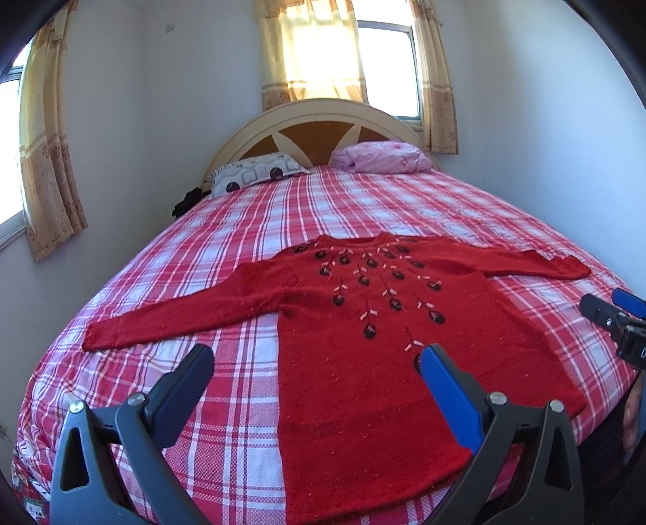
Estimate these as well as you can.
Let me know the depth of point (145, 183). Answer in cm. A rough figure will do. 157 centimetres
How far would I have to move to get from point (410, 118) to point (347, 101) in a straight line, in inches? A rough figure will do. 23 inches
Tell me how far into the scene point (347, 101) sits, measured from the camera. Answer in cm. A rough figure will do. 147 centimetres
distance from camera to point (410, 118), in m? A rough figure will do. 1.62 metres
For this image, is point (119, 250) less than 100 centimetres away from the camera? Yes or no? no
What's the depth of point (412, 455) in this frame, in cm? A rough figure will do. 17 centimetres
